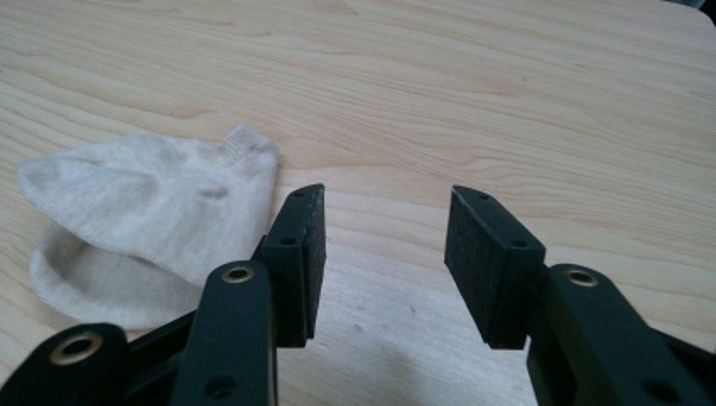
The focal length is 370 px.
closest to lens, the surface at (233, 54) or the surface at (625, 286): the surface at (625, 286)
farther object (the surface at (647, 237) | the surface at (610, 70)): the surface at (610, 70)
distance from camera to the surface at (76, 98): 0.21 m
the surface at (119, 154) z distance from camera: 0.16 m
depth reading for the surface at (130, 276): 0.14 m
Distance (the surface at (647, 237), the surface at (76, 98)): 0.31 m
